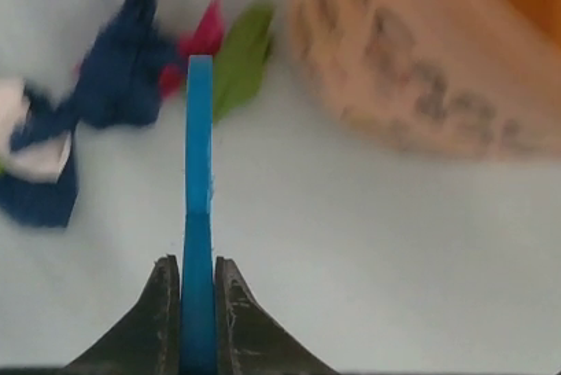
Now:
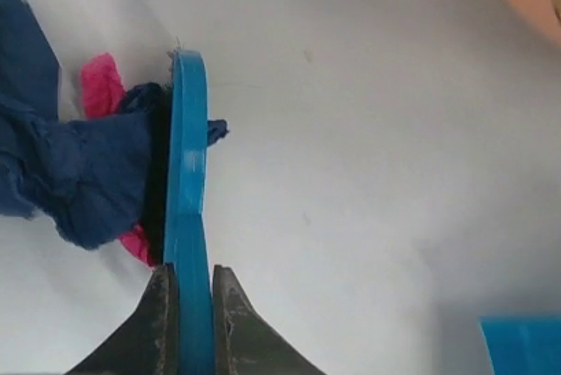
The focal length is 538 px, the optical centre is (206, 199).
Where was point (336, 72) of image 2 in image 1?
[242, 149]
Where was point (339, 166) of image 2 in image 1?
[247, 208]
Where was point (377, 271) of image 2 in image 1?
[276, 276]
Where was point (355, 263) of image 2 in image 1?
[262, 271]
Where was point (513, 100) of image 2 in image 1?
[350, 165]
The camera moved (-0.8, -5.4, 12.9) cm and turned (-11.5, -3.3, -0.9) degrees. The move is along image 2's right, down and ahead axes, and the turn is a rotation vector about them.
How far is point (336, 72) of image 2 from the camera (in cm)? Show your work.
Match in image 1: (242, 149)
Lens distortion: small
With the camera's turn undone = (242, 149) rotated by (11.5, 3.3, 0.9) degrees = (277, 37)
Shift in x = 277 - 336 = -59 px
Pixels from centre = 277 - 206 = 71 px
Depth = (focal length * move right - pixels from centre * move ahead) / shift = (538 * (-0.8) - 71 * 12.9) / (-59) = (-430.4 - 915.9) / (-59) = -1346.3 / (-59) = 22.8 cm
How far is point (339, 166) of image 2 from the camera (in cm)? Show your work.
Match in image 1: (247, 208)
Lens distortion: small
With the camera's turn undone = (247, 208) rotated by (11.5, 3.3, 0.9) degrees = (280, 99)
Shift in y = 99 - 166 = -67 px
Pixels from centre = 99 - 199 = -100 px
Depth = (focal length * move down - pixels from centre * move ahead) / shift = (538 * (-5.4) - (-100) * 12.9) / (-67) = (-2905.2 - (-1290)) / (-67) = -1615.2 / (-67) = 24.1 cm
